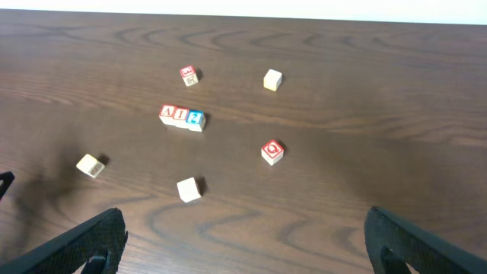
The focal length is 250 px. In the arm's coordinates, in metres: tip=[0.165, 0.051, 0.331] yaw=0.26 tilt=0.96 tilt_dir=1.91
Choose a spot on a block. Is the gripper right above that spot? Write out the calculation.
Block: pixel (272, 151)
Where the gripper would land: (263, 267)
Offset right in the picture: about 0.023 m
Offset up in the picture: about 0.188 m
Picture right, in the arm's axes = (cos(yaw), sin(yaw)) = (cos(0.26), sin(0.26)) = (0.966, 0.257)
Picture up, in the arm's axes = (-sin(yaw), cos(yaw)) = (-0.257, 0.966)
Move = offset right * picture right + offset up * picture up = 0.023 * (0.966, 0.257) + 0.188 * (-0.257, 0.966) = (-0.026, 0.188) m
Goal = tip + move = (0.165, 0.051) + (-0.026, 0.188) = (0.139, 0.239) m
Length of the move = sqrt((-0.026)^2 + 0.188^2) = 0.190 m
Lined up (within 0.02 m)? 0.190 >= 0.02, so no
